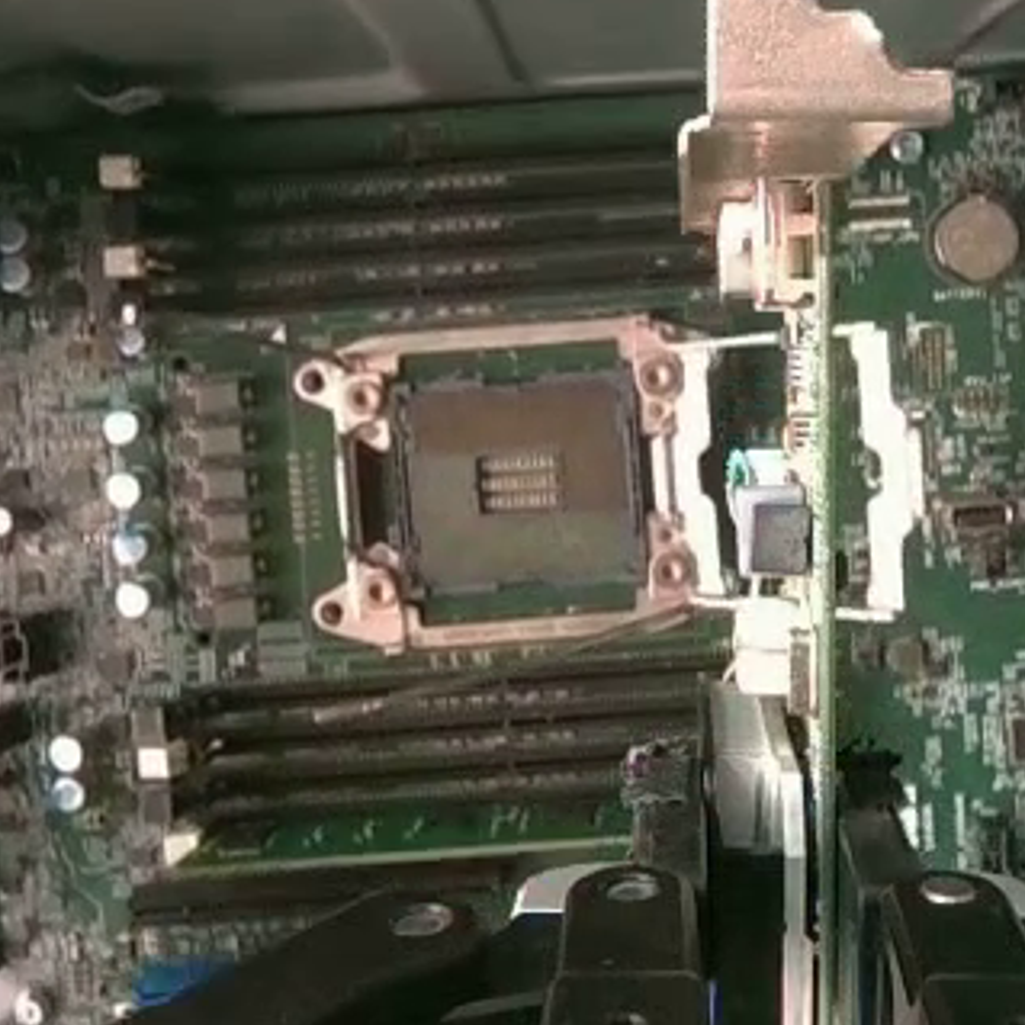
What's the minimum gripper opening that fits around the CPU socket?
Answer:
around 84 mm
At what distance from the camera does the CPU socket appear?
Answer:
around 304 mm
